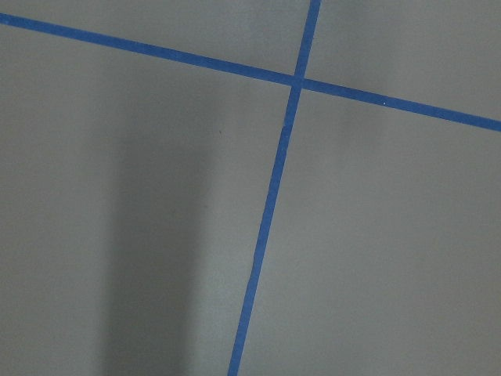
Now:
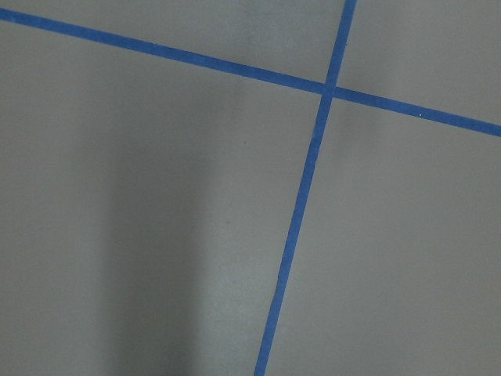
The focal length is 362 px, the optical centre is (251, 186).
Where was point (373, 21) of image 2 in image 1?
[337, 17]
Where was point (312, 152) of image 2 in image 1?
[283, 140]
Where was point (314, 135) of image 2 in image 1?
[285, 124]
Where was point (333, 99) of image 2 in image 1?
[302, 90]
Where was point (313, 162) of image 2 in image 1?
[284, 149]
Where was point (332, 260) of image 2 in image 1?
[304, 241]
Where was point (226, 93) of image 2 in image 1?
[202, 86]
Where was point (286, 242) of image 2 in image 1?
[260, 225]
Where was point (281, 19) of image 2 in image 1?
[252, 17]
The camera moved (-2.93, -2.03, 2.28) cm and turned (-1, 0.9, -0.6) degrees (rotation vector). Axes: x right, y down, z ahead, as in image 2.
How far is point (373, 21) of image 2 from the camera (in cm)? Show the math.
In image 1: (337, 17)
Lens distortion: small
With the camera's turn undone = (337, 17) rotated by (1, -0.9, 0.6) degrees = (334, 11)
Disparity in x = 334 - 373 = -39 px
Pixels from centre = 334 - 251 = 83 px
Depth = (focal length × move right - pixels from centre × move ahead) / disparity = (362 × (-2.93) - 83 × 2.28) / (-39) = (-1060.66 - 189.24) / (-39) = -1249.9 / (-39) = 32.0 cm
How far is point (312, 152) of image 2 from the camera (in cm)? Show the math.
In image 1: (283, 140)
Lens distortion: small
With the camera's turn undone = (283, 140) rotated by (1, -0.9, 0.6) degrees = (278, 134)
Disparity in x = 278 - 312 = -34 px
Pixels from centre = 278 - 251 = 27 px
Depth = (focal length × move right - pixels from centre × move ahead) / disparity = (362 × (-2.93) - 27 × 2.28) / (-34) = (-1060.66 - 61.56) / (-34) = -1122.22 / (-34) = 33.0 cm
